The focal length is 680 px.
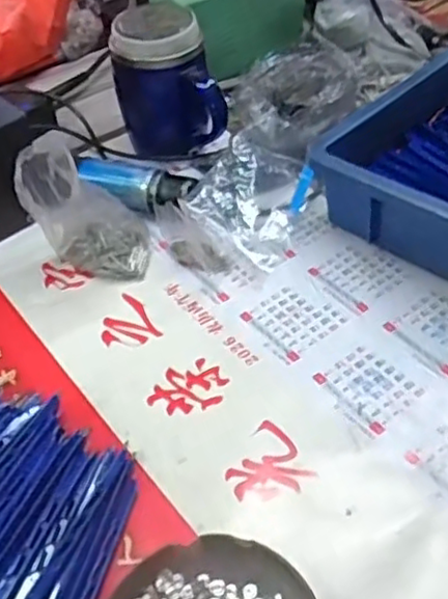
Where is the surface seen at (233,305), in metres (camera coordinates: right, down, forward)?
(0.008, 0.005, 0.533)

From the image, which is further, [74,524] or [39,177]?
[39,177]

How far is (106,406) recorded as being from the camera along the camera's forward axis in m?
0.478

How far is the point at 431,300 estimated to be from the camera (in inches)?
20.38

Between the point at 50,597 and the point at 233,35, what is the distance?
603 millimetres

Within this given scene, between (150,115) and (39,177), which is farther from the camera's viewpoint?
(150,115)

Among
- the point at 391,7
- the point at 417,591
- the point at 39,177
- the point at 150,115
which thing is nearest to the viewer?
the point at 417,591

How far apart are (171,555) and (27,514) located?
0.088 meters

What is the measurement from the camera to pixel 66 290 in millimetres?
558

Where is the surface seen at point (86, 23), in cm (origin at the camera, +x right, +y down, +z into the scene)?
(-16.9, -33.9, 82.6)

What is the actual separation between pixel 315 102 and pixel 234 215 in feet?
0.440

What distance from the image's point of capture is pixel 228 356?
49.6 cm

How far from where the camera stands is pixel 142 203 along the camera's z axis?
59.0 centimetres

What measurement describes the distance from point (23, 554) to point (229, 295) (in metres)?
0.236

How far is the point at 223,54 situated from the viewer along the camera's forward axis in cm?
76.8

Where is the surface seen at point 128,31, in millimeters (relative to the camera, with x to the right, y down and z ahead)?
(-86, -238, 597)

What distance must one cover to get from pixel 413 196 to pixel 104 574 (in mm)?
323

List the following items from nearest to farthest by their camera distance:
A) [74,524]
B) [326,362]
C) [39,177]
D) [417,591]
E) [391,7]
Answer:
[417,591] → [74,524] → [326,362] → [39,177] → [391,7]

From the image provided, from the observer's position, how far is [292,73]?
0.632 metres

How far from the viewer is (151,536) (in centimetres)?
41.0

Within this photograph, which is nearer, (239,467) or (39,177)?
(239,467)

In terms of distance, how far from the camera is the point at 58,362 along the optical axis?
508 millimetres

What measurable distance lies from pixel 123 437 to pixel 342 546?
0.512ft
